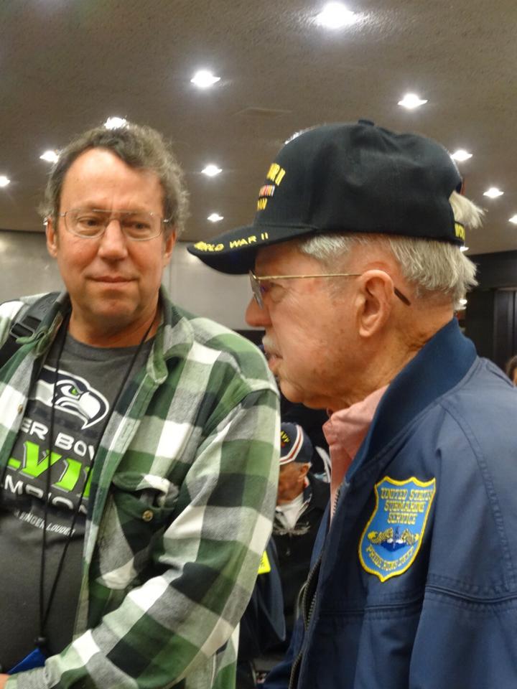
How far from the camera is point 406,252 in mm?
1097

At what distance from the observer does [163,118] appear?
25.7ft

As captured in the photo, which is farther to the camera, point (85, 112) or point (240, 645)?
point (85, 112)

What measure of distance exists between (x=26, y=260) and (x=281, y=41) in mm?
9037

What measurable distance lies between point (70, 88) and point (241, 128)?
1.89 meters

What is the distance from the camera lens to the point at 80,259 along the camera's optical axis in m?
1.77

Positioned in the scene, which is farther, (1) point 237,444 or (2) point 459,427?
(1) point 237,444

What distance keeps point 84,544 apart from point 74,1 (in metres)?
4.71

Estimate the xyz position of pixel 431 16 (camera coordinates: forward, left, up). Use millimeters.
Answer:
(5402, -1217, 2309)

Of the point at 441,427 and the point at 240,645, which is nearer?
the point at 441,427

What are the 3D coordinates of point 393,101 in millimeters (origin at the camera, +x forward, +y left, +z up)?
(7168, -1265, 2272)

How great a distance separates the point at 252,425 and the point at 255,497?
5.9 inches

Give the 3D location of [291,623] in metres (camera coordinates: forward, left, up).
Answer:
(3.67, -0.16, -1.34)

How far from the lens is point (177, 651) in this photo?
153 cm

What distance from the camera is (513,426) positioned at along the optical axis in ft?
3.05

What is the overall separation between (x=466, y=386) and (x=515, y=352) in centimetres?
1532

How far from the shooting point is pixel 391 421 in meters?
1.04

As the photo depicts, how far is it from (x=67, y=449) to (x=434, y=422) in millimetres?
986

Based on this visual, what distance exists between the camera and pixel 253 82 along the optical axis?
6781 mm

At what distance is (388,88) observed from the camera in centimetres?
685

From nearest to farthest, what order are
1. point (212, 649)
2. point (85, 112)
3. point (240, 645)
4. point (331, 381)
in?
point (331, 381) < point (212, 649) < point (240, 645) < point (85, 112)

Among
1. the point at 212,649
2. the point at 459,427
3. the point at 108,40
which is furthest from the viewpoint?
the point at 108,40

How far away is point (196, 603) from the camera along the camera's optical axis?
1.54 m
